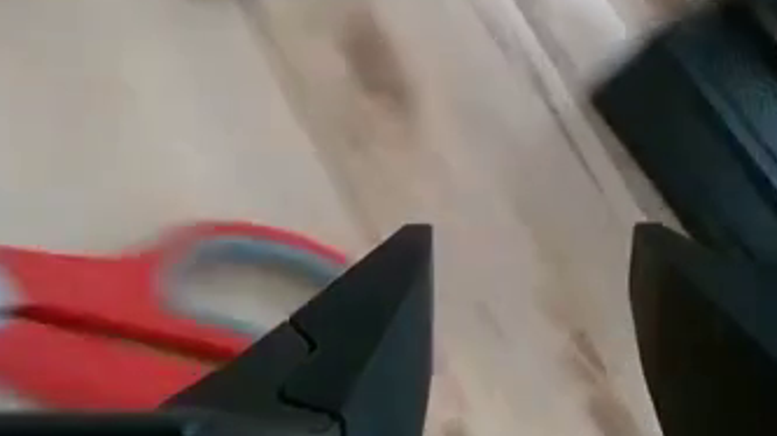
Still short of the scissors seen at (x=17, y=297) after the jaws advance 1.7 centimetres straight ahead? Reply YES or NO.
YES
Relative to the TCP, is the scissors seen at (x=17, y=297) off to the right? Reply YES or NO.
NO
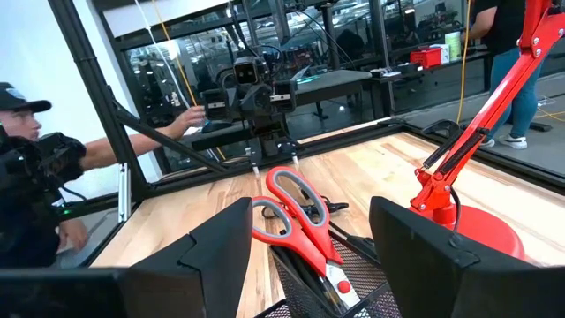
Still short of the red-handled scissors seen at (x=300, y=222) after the jaws advance 6.1 centimetres straight ahead? Reply YES or NO.
YES
